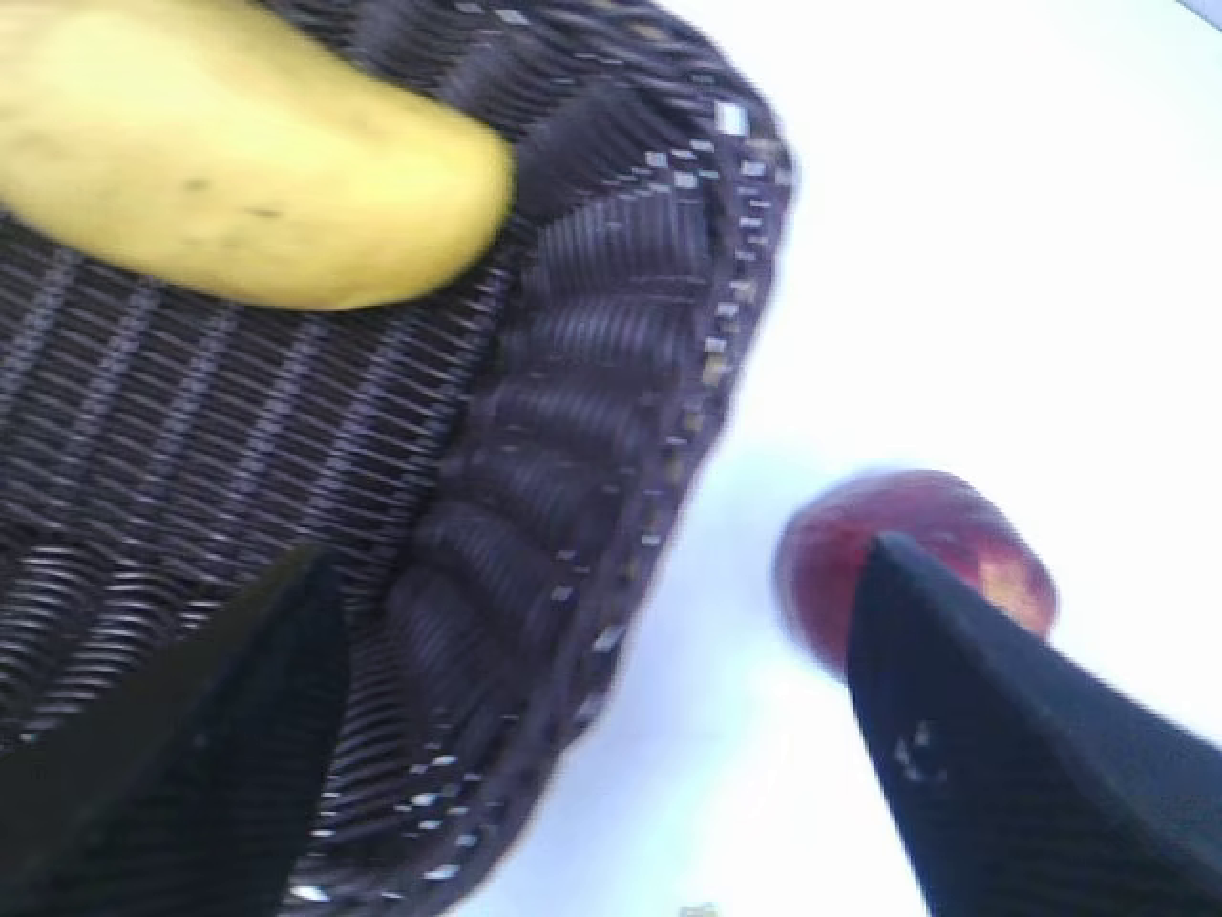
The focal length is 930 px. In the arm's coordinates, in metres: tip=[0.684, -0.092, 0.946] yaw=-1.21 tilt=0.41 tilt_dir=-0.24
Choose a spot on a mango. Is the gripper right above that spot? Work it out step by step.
Mango: at (241, 172)
Going straight down, the gripper lands at: (486, 483)
Error right in the image ≈ -0.051 m
Error up in the image ≈ 0.069 m
Image right, in the arm's axes = (cos(yaw), sin(yaw)) = (cos(-1.21), sin(-1.21)) = (0.353, -0.936)
Image up, in the arm's axes = (-sin(yaw), cos(yaw)) = (0.936, 0.353)
Move = error right × image right + error up × image up = -0.051 × (0.353, -0.936) + 0.069 × (0.936, 0.353) = (0.047, 0.072) m
New position = tip + move = (0.684, -0.092) + (0.047, 0.072) = (0.731, -0.020) m
Distance to move = √(0.047² + 0.072²) = 0.086 m
Lined up (within 0.02 m)? 0.086 ≥ 0.02, so no
